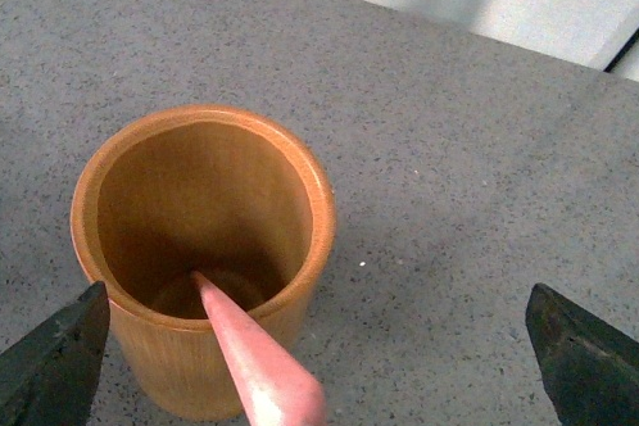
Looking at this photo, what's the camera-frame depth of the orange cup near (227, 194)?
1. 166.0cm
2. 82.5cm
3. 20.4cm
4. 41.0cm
3. 20.4cm
